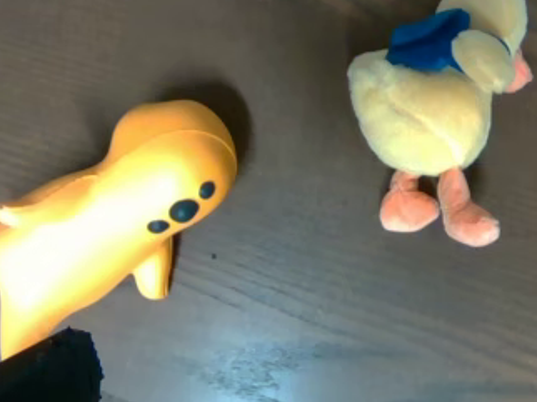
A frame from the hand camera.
If the image were mirrored left-to-right, which side would the orange toy be on relative to the yellow plush duck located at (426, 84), right or left?
1. left
2. right
-> 2. right
Of the orange toy and the yellow plush duck, how many sit further right in the photo than the yellow plush duck: one or none?
1. one
2. none
-> 2. none
In a coordinate system for this image where y increases upward, would the orange toy get a lower y value than the yellow plush duck?
1. no
2. yes
-> 2. yes
